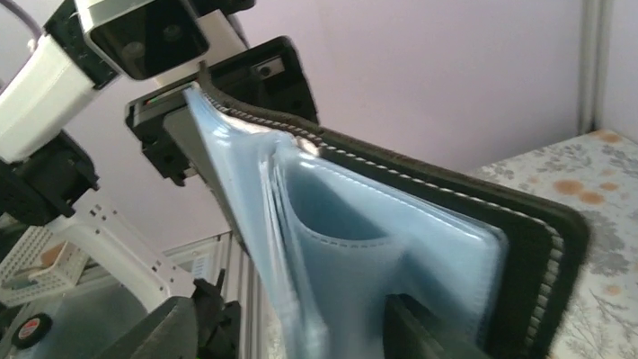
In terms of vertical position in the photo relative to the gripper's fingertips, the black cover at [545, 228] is further up.
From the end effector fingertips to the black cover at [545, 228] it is 5.8 centimetres.
